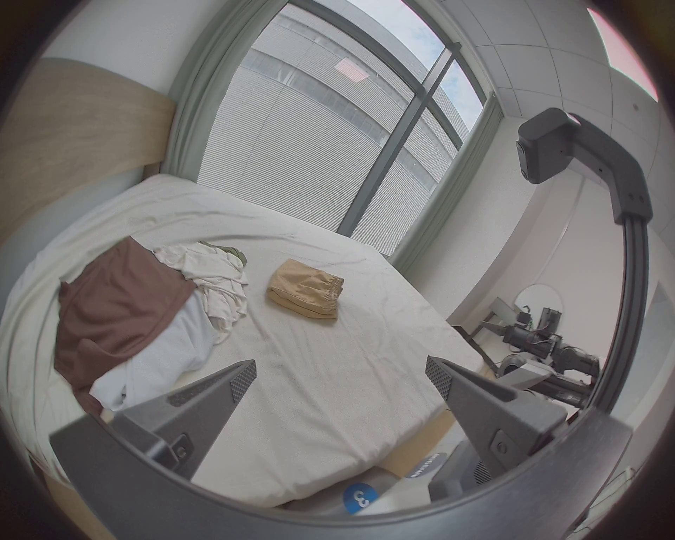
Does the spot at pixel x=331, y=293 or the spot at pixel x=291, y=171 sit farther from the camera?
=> The spot at pixel x=291, y=171
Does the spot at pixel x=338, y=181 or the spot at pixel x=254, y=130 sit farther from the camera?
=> The spot at pixel x=338, y=181
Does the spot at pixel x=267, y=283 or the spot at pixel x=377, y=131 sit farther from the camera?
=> The spot at pixel x=377, y=131
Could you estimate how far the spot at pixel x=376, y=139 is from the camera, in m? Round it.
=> 1.4 meters
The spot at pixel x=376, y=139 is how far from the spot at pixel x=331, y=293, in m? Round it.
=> 1.5 meters
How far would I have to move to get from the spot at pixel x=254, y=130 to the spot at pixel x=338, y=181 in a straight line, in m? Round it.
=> 0.8 meters
